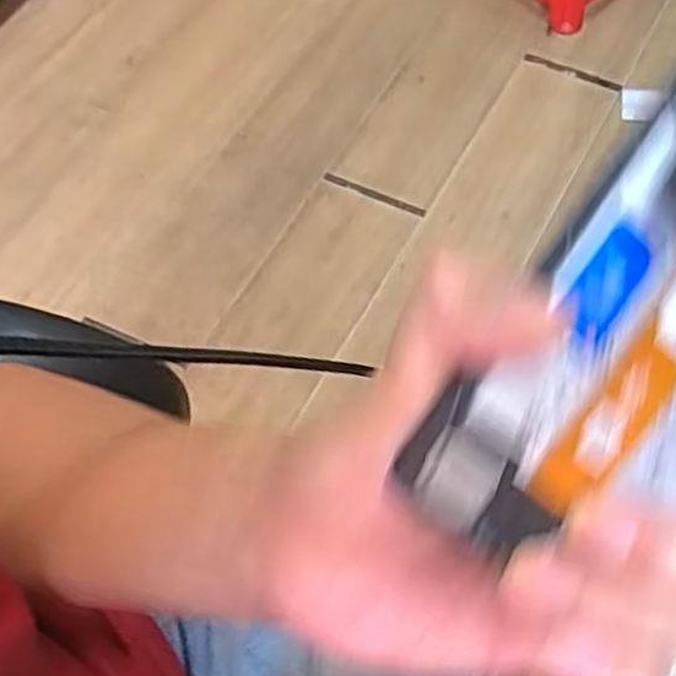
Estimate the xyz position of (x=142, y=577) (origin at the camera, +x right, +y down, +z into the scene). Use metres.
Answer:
(-0.067, 0.086, 0.297)

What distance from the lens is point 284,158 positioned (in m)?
1.46

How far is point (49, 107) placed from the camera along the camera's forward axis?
1.60 m

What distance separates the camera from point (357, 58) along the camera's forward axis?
157.9 centimetres

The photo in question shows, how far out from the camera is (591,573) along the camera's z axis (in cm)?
17.7

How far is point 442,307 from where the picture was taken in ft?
0.59

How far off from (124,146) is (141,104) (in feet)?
0.38

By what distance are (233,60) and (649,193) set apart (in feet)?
5.16

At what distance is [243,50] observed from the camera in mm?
1678

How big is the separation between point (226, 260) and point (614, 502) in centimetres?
114.1

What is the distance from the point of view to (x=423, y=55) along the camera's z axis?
1535 mm

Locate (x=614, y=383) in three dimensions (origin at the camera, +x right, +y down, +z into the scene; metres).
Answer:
(0.067, 0.011, 0.185)

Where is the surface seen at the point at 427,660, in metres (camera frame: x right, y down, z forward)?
(0.025, 0.089, 0.211)

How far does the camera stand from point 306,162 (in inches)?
56.52

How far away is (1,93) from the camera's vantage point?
1.64m

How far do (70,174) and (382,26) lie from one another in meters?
0.62
